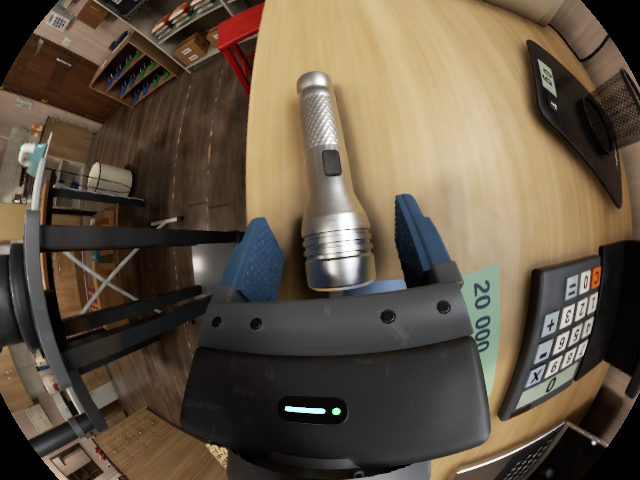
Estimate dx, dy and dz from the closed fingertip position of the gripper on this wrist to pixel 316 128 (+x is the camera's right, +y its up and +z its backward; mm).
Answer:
(-11, 67, 3)

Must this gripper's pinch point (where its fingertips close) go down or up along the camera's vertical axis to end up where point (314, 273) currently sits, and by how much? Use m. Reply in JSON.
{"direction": "down", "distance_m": 0.026}

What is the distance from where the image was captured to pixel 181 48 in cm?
84.4

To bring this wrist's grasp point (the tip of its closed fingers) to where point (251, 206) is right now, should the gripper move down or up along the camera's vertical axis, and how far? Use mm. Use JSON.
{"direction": "up", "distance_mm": 21}

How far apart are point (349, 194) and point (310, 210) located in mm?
25

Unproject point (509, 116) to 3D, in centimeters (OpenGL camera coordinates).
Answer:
(18.4, 12.0, -12.4)

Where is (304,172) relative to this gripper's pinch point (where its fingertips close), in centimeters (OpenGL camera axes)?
(-2.0, 4.7, -3.2)

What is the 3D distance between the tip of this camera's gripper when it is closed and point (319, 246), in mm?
18

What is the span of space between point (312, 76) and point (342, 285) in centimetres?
15.2

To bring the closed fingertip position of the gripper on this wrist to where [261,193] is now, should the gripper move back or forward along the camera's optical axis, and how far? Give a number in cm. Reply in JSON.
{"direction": "forward", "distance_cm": 3.9}

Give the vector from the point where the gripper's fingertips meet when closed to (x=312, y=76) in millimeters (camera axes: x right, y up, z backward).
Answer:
(-14, 119, 0)

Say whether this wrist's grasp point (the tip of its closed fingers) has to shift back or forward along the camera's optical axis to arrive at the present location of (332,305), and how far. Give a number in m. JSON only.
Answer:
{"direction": "back", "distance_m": 0.065}

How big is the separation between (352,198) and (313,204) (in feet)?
0.077

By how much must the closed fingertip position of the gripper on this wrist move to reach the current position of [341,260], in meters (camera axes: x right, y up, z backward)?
(0.003, -0.018, 0.017)

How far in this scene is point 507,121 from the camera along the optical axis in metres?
0.125

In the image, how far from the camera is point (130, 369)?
133.5 cm

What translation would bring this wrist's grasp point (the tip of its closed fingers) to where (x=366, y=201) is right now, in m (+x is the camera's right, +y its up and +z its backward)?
(0.026, 0.022, -0.023)

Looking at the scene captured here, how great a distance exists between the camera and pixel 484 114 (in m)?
0.130

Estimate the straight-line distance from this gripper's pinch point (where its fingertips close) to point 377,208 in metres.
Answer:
0.044

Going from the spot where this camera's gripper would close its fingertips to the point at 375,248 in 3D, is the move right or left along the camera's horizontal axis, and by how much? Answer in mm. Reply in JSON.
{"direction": "right", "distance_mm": 32}
